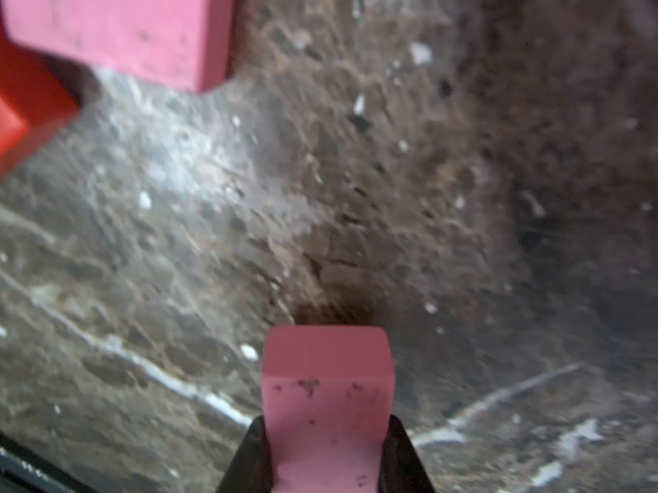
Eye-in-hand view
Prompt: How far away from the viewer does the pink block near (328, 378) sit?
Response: 73 mm

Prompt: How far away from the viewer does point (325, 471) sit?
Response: 89 mm

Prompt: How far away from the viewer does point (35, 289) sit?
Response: 88 mm

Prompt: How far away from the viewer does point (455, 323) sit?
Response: 95 mm

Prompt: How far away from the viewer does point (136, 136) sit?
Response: 70 mm

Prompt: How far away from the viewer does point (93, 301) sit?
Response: 90 mm

